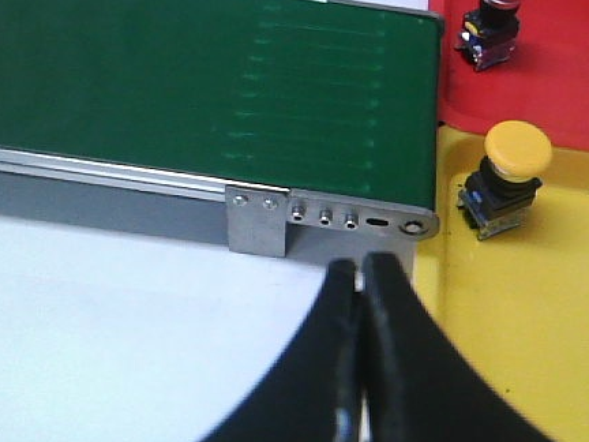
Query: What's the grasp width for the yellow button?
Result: Approx. 3.6 centimetres
